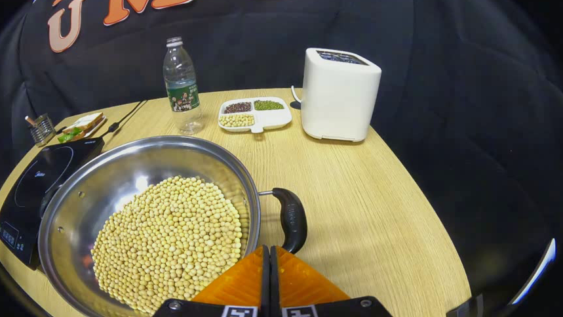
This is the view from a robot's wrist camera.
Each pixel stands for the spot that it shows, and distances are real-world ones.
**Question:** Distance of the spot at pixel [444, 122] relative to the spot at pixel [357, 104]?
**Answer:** approx 19.6 inches

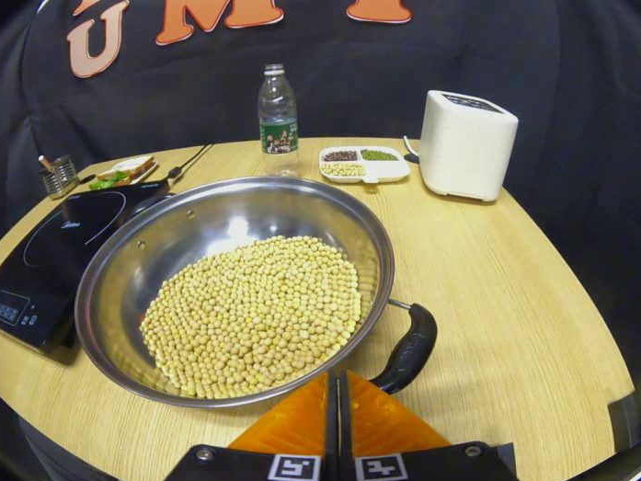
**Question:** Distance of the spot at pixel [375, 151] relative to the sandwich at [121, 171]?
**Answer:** approx 21.0 inches

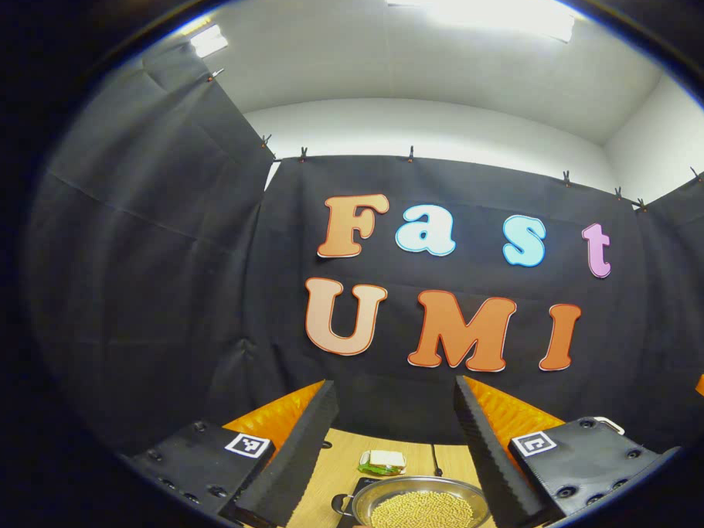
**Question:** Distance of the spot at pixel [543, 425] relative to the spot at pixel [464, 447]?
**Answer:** approx 34.6 inches

